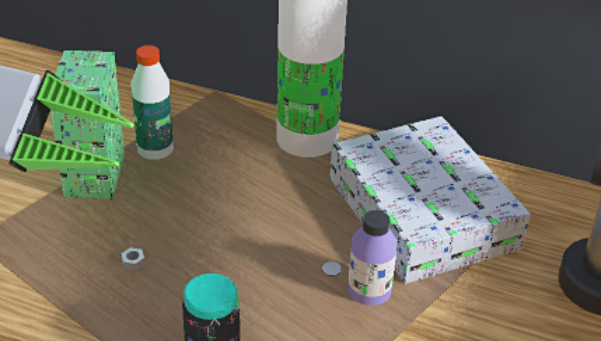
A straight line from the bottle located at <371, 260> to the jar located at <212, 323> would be 0.2 meters long.
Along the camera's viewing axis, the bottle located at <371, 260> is 1.2 meters out.
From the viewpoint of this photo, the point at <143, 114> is 1.4 meters away.
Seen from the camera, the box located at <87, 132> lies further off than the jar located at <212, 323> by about 0.2 meters.
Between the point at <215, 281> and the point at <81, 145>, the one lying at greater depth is the point at <81, 145>.
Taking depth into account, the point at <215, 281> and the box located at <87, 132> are 0.3 meters apart.
